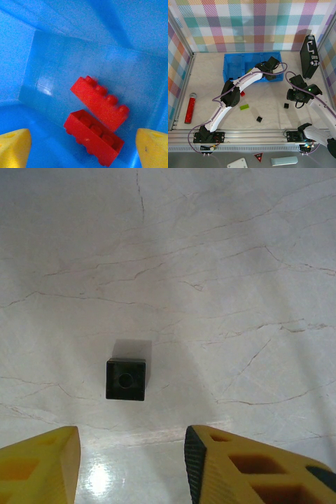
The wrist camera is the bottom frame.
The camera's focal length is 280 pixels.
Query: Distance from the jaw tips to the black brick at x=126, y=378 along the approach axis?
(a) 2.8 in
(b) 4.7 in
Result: (b)
